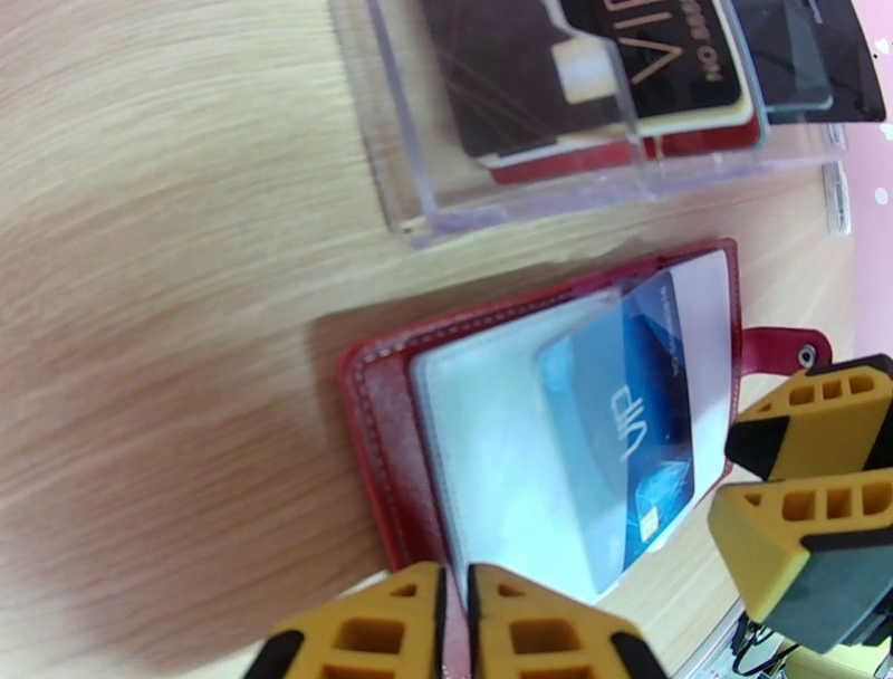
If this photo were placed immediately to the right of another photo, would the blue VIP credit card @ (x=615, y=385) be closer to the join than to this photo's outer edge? no
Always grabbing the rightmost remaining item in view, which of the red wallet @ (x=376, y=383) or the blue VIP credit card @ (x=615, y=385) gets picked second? the red wallet
